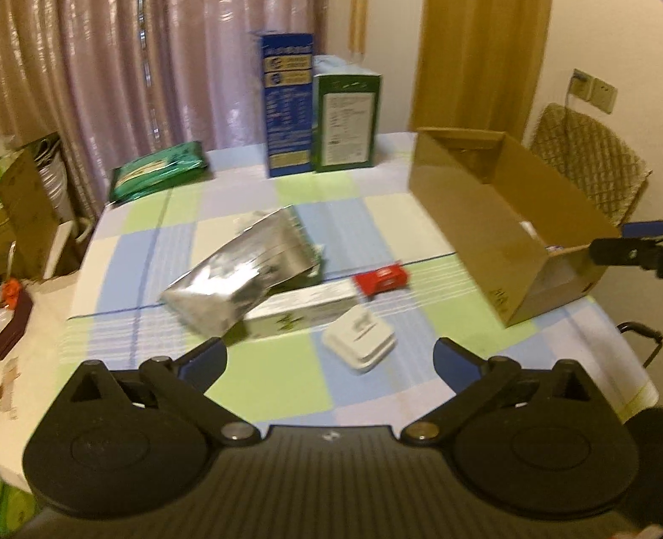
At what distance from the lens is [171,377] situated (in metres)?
0.08

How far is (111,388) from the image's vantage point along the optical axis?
0.07 m

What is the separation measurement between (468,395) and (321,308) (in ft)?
0.93

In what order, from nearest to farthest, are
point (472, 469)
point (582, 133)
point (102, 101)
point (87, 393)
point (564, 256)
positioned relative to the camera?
point (472, 469) → point (87, 393) → point (564, 256) → point (582, 133) → point (102, 101)

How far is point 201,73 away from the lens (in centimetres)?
115.6

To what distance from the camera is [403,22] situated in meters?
0.66

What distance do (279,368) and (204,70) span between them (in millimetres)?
1429

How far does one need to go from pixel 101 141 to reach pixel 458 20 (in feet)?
5.00

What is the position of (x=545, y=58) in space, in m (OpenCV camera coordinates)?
(0.733, -0.716, 0.683)

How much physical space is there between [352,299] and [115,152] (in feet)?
4.80

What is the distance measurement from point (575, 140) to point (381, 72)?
664 mm

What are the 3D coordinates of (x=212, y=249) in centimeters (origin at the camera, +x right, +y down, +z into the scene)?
(-17.8, -2.9, 44.3)

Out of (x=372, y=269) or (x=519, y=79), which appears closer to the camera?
(x=372, y=269)

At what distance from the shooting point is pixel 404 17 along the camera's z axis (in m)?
0.65

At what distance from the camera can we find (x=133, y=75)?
39.05 inches

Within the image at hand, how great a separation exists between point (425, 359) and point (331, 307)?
123 mm

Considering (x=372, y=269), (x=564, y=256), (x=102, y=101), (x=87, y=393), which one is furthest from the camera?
(x=102, y=101)

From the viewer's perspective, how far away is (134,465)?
41 mm

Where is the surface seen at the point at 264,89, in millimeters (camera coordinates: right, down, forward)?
(-118, -313, 470)

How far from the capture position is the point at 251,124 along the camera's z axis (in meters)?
1.43

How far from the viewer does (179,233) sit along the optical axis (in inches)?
18.38

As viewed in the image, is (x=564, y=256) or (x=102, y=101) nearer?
(x=564, y=256)

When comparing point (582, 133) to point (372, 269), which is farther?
point (582, 133)
